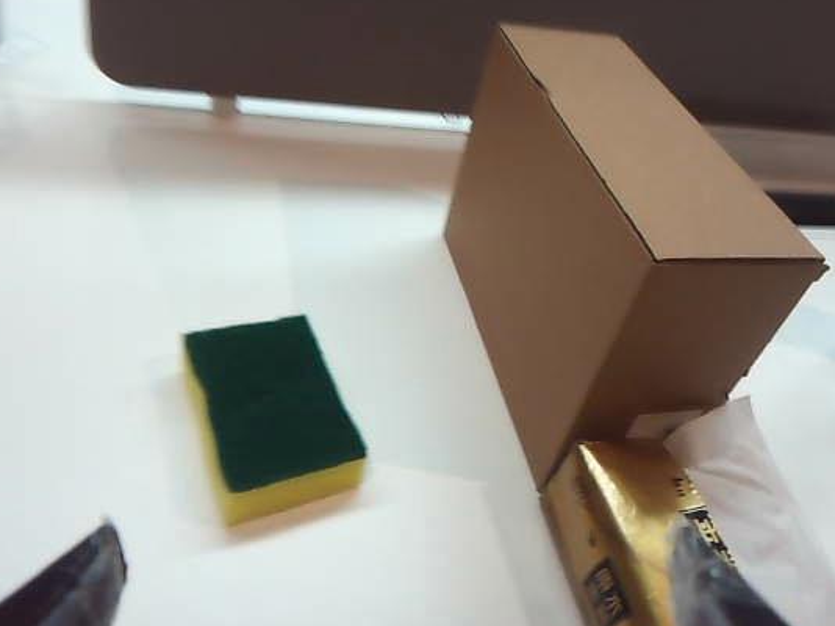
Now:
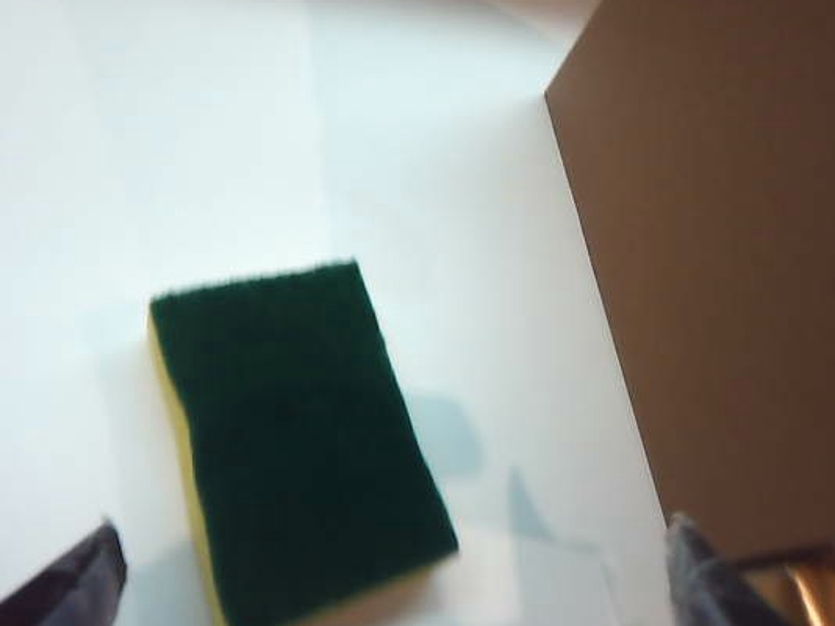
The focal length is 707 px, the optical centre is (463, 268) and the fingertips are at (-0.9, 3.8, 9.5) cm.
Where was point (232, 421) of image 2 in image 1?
[229, 390]
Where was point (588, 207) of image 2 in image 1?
[469, 285]
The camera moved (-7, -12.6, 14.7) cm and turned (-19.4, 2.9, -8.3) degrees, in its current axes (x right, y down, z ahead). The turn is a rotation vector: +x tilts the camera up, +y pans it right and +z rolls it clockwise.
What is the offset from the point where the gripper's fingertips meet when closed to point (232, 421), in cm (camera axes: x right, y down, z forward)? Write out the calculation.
Match in image 1: (229, 390)
Lens distortion: small
Corrected for the turn = (229, 390) rotated by (19.4, -2.9, 8.3) degrees = (188, 110)
Parallax in y = 110 − 421 = -311 px
Pixels from centre = 110 − 268 = -158 px
Depth = (focal length × move down − pixels from centre × move ahead) / parallax = (707 × (-12.6) − (-158) × 14.7) / (-311) = (-8908.2 − (-2322.6)) / (-311) = -6585.6 / (-311) = 21.2 cm
Right of the camera = (x − centre x) × depth / focal length = (232 − 463) × 21.2 / 707 = -6.9 cm
Down from the camera = (y − centre y) × depth / focal length = (421 − 268) × 21.2 / 707 = 4.6 cm
From the fingertips = (right, down, depth) − fingertips = (-6.9, 4.6, 21.2) − (-0.9, 3.8, 9.5) = (-6.0, 0.8, 11.7) cm
Between the fingers? no
